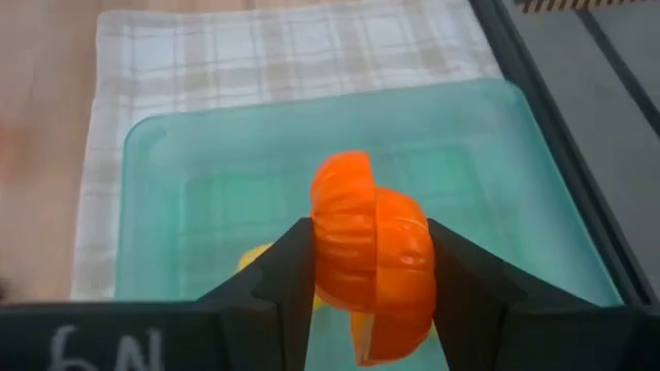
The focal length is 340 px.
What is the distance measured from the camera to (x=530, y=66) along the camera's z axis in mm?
304

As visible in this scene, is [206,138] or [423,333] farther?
[206,138]

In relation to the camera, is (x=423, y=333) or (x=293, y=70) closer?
(x=423, y=333)

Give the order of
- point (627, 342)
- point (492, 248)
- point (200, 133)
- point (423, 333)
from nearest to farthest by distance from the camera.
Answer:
point (627, 342) → point (423, 333) → point (200, 133) → point (492, 248)

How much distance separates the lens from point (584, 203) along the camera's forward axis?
259 mm

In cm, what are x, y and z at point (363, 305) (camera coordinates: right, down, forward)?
(0.9, 3.3, 8.9)

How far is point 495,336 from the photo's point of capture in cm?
6.4

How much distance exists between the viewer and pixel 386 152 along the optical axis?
0.28 meters

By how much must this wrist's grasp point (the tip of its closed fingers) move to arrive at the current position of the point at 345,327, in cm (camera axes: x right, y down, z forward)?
(0.1, 8.0, 11.8)

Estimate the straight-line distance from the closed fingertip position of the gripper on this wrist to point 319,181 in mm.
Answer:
23

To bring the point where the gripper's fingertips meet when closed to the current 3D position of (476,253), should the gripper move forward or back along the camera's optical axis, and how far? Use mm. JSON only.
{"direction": "back", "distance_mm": 29}

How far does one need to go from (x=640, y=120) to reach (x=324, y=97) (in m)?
1.78

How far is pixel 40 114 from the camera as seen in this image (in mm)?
279

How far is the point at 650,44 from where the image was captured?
1602mm

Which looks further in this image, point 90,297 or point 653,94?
point 653,94

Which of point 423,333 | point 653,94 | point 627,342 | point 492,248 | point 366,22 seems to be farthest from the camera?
point 653,94

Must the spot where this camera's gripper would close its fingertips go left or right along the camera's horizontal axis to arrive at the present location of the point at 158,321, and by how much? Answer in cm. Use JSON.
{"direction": "left", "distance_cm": 2.8}

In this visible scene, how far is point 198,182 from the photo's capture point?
10.15 inches

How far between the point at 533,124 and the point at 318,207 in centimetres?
19.5

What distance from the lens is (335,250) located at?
91 mm

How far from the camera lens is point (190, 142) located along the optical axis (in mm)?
222

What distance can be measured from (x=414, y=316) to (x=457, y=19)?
34.2 cm

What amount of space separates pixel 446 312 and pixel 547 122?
0.879ft

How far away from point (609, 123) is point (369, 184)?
179.2 cm

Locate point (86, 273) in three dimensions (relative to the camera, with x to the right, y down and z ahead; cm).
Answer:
(-16.6, 6.3, 22.6)

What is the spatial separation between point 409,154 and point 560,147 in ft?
0.41

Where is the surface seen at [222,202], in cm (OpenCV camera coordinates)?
(-8.2, 1.5, 25.6)
